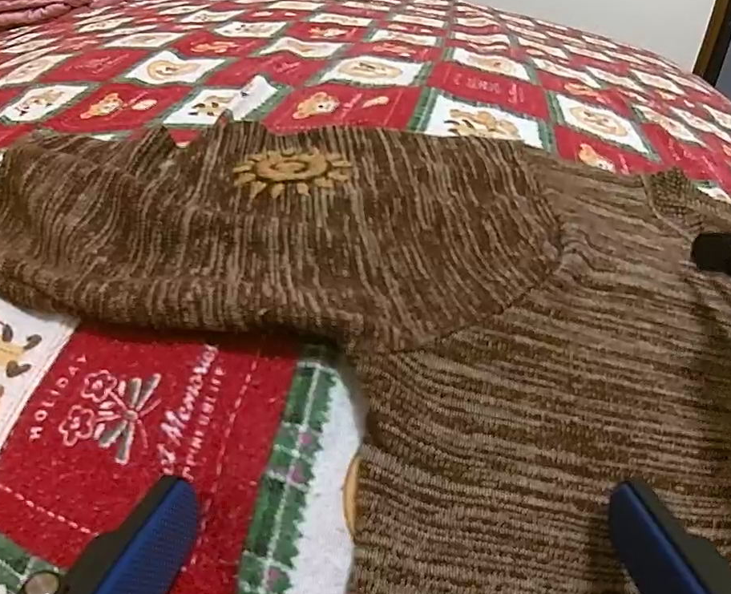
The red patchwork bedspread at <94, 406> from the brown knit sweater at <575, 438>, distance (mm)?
roughly 133 mm
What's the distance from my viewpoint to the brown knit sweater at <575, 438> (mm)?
roughly 120 mm
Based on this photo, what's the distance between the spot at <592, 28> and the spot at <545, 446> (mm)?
roughly 2130 mm
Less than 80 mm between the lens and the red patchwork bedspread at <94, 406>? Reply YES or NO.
NO
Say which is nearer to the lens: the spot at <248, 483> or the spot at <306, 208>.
the spot at <248, 483>
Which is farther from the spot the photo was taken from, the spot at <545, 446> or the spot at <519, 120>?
the spot at <519, 120>
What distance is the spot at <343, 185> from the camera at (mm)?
roughly 209 mm
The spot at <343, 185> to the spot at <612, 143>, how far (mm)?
roughly 229 mm
